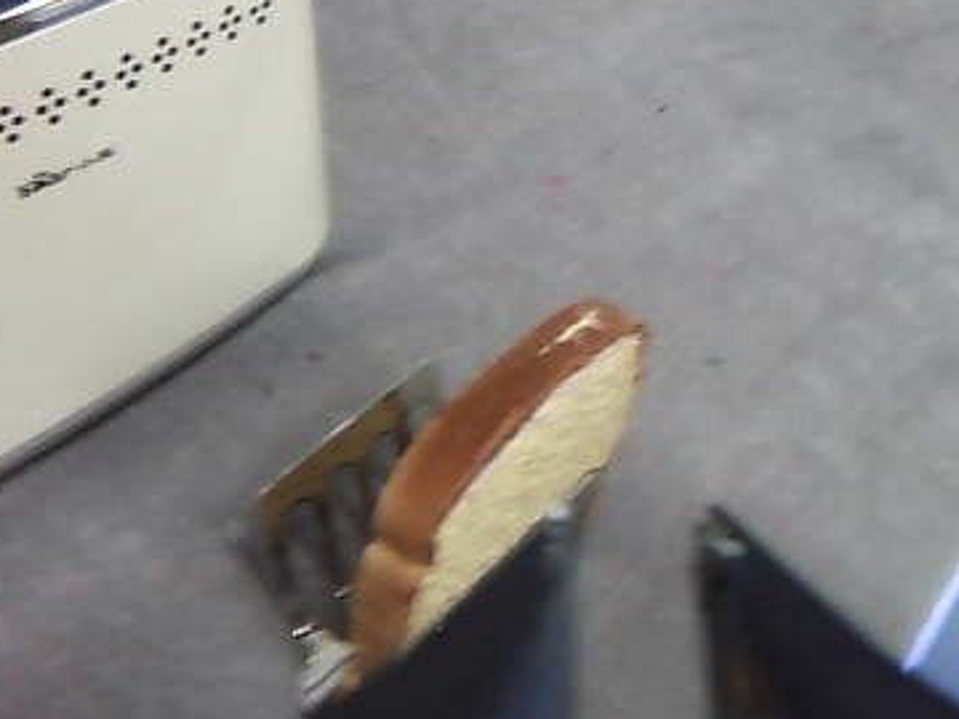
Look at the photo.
- If the camera image were flipped horizontally, on which side of the bread at <542, 422> would the small logo at <38, 182> appear, left or right?
- Right
- Looking from the bottom of the picture upward, is the small logo at <38, 182> seen later than the bread at <542, 422>?
- Yes
- Suppose a straight sweep across the picture passes the small logo at <38, 182> and then the bread at <542, 422>. Does it end on the left or right side?
- Right
